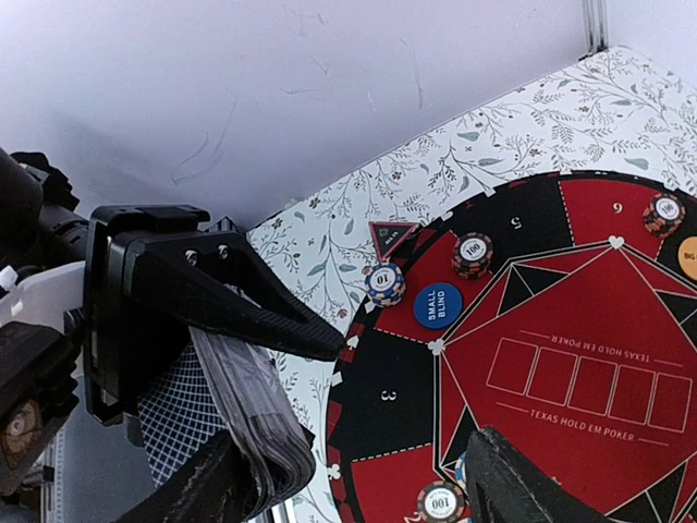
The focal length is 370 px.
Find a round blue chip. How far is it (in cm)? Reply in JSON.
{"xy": [439, 304], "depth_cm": 35.1}
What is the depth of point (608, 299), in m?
0.279
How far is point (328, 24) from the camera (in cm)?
41.7
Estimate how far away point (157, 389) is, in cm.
12.9
